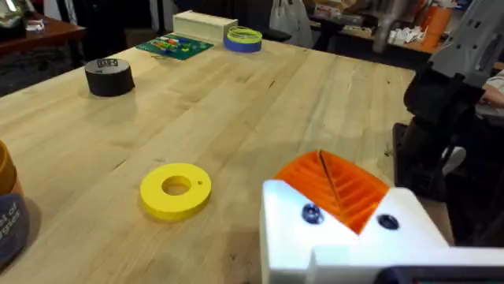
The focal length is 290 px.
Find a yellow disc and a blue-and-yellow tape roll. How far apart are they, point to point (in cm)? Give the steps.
Yellow disc: pixel (170, 207), depth ≈ 33.7 cm
Blue-and-yellow tape roll: pixel (242, 39), depth ≈ 86.1 cm
Offset across the image ≈ 39.7 cm
Depth offset = 86.1 - 33.7 = 52.4 cm
Total distance = √(offset across the image² + depth offset²) = √(39.7² + 52.4²) = 65.7 cm
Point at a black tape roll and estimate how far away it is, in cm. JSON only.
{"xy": [109, 75], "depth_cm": 54.6}
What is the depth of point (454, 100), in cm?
36.9
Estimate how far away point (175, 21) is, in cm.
94.0
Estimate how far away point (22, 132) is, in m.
0.45
